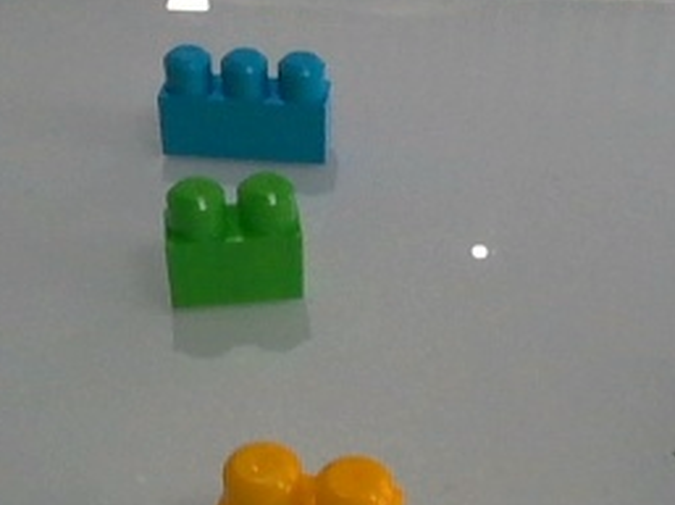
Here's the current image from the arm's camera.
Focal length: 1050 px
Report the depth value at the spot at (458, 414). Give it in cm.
45.3 centimetres
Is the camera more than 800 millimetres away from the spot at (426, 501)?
nope
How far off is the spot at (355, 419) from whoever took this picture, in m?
0.449 metres
